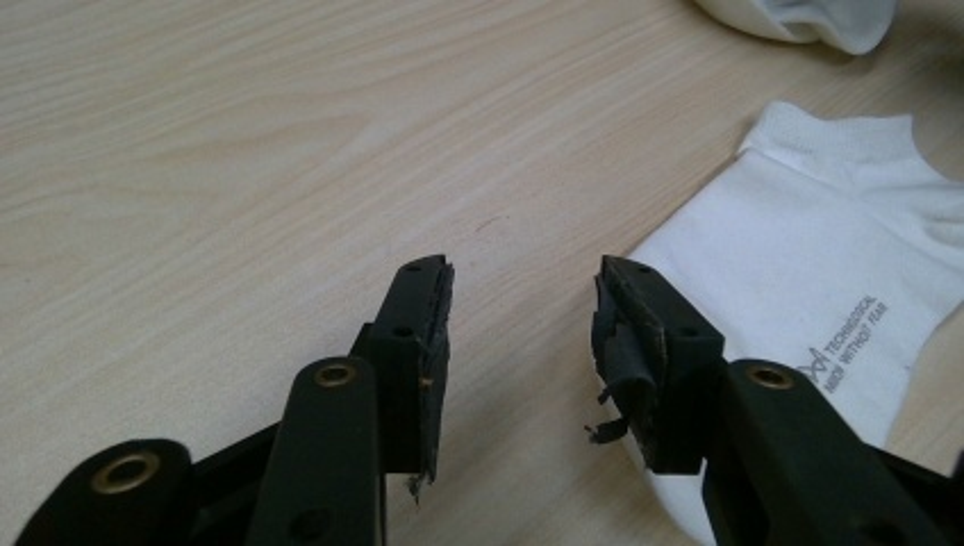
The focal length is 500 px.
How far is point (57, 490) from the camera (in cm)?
5.4
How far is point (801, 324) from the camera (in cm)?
15.1
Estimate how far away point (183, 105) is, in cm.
16.7
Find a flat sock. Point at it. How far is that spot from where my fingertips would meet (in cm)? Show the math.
Where the fingertips would meet: pixel (524, 306), depth: about 11.4 cm
Flat sock: pixel (819, 274), depth: about 15.9 cm
Ahead = object depth - fingertip depth = 15.9 - 11.4 = 4.5 cm
Right of the fingertips: about 10.0 cm
Down from the fingertips: about -0.7 cm
Distance = sqrt(ahead^2 + right^2 + down^2) = sqrt(4.5^2 + 10.0^2 + (-0.7)^2) = 11.0 cm
